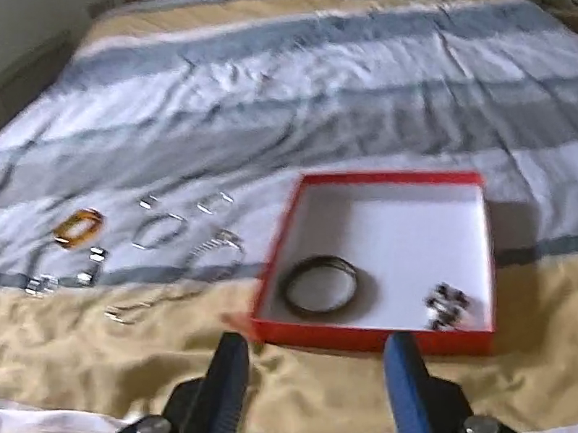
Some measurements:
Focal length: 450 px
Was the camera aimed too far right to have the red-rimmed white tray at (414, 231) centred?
no
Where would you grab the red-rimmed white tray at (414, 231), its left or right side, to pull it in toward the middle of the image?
left
